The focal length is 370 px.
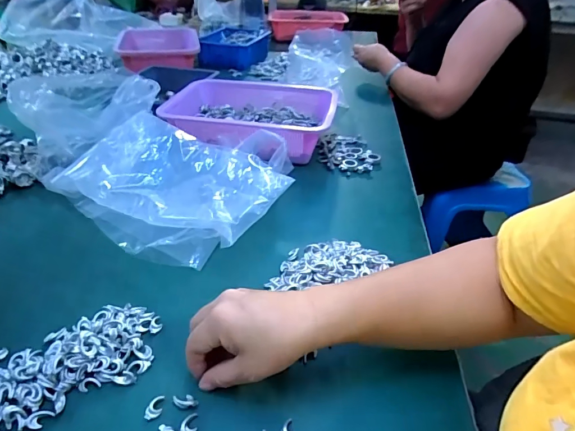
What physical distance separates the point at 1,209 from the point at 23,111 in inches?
5.88

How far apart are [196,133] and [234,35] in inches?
31.14

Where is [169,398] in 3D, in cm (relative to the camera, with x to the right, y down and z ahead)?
(-10.1, 15.6, 31.2)

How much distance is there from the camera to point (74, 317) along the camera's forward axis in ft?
1.219

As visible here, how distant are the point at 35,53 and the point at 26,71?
0.249 ft

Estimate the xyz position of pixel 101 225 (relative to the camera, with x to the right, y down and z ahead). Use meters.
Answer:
(-0.259, 0.014, 0.510)

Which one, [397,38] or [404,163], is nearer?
[404,163]

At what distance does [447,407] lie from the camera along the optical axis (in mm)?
325

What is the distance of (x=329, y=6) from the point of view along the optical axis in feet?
6.397

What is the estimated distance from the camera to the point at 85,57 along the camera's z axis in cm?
109.7

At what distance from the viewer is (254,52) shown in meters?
1.260

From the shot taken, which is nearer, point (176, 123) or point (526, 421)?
point (526, 421)

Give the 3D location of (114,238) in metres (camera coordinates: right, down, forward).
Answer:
(-0.232, 0.032, 0.492)

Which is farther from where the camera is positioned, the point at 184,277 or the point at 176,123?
the point at 176,123

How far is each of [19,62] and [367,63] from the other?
3.025 feet

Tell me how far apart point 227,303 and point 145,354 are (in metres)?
0.115

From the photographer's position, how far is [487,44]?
82.9 cm

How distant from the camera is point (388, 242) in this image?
1.642 ft

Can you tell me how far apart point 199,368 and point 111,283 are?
0.555 feet

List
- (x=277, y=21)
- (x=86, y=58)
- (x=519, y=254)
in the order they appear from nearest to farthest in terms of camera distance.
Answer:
1. (x=519, y=254)
2. (x=86, y=58)
3. (x=277, y=21)

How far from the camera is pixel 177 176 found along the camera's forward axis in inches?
21.25

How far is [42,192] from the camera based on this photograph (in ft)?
1.894

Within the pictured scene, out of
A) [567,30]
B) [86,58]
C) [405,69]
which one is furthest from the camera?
[567,30]
